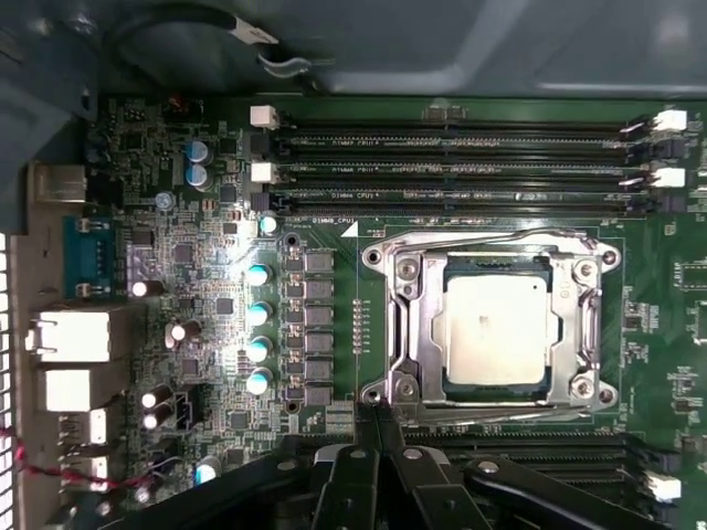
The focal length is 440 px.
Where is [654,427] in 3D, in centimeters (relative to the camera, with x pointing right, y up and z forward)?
(12.5, -6.4, 17.8)

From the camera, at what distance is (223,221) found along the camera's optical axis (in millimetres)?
174

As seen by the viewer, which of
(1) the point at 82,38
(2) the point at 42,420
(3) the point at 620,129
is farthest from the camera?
(3) the point at 620,129

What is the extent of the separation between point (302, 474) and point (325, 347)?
0.224ft

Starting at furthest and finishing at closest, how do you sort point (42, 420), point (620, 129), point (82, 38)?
point (620, 129), point (42, 420), point (82, 38)

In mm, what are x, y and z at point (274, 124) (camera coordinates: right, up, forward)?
(-28, 54, 158)

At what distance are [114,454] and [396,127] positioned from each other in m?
0.167

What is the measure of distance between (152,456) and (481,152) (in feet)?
0.564

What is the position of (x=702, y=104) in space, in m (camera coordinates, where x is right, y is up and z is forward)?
(0.141, 0.068, 0.174)

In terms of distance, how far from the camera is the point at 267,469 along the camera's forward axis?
10.2 cm

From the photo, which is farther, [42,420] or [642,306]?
[642,306]

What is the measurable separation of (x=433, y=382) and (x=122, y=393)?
122 millimetres

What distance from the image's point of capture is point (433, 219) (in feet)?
0.570

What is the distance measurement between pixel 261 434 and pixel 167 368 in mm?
46

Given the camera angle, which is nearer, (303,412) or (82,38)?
(82,38)

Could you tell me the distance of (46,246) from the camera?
0.151 m

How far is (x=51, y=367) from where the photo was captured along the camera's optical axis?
0.147 meters

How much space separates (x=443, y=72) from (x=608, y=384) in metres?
0.140

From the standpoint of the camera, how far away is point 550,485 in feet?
0.324

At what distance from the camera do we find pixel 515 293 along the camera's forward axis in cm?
16.8

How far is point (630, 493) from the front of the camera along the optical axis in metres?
0.172

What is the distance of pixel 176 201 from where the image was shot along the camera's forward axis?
0.568ft

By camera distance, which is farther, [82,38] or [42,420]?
[42,420]
